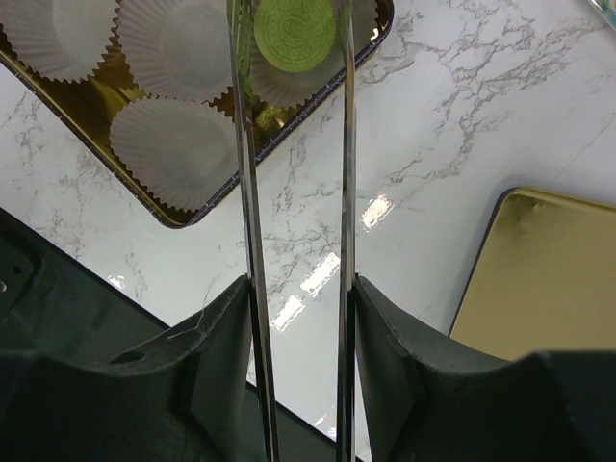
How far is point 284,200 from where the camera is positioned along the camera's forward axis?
0.864 ft

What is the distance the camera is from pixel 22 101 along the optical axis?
0.254 m

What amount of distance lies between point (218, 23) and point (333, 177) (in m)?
0.116

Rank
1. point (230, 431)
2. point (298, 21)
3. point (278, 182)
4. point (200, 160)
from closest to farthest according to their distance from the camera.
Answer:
point (230, 431) → point (298, 21) → point (200, 160) → point (278, 182)

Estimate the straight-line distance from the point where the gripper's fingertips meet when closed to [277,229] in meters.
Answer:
0.124

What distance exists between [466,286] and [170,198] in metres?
0.210

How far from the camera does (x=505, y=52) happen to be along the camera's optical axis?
0.229 meters

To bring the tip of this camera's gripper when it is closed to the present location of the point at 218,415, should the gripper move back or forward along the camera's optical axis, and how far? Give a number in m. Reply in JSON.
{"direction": "back", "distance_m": 0.062}

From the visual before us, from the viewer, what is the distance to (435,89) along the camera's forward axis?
0.779 ft

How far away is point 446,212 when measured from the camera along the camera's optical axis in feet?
0.848

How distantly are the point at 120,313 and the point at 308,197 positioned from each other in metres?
0.174

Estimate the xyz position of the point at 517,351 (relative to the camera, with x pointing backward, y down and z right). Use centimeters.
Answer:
(-28.3, 9.1, 16.0)

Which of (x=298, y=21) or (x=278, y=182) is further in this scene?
(x=278, y=182)

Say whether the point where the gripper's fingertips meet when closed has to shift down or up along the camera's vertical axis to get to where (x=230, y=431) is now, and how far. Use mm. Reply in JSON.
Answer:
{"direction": "down", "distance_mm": 34}

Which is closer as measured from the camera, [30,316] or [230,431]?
[230,431]

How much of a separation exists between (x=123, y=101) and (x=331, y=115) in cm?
13.1

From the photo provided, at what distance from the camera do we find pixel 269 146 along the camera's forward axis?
8.09 inches

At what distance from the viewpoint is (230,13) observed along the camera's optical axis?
21.4 centimetres

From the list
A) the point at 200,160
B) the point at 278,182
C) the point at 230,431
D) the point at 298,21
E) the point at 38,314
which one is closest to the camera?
the point at 230,431

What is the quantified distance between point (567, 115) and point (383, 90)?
0.386 feet

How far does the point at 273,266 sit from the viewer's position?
27.7 cm

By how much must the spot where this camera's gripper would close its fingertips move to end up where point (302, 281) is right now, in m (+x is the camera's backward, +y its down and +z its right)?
(-0.130, 0.016, 0.000)

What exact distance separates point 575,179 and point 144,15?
28.3cm

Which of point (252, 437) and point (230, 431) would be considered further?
point (252, 437)

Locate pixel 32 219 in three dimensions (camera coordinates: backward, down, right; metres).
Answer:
(-0.279, -0.009, -0.205)

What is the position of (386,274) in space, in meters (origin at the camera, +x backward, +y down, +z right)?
(-0.274, 0.031, 0.058)

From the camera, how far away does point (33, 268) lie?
0.279 m
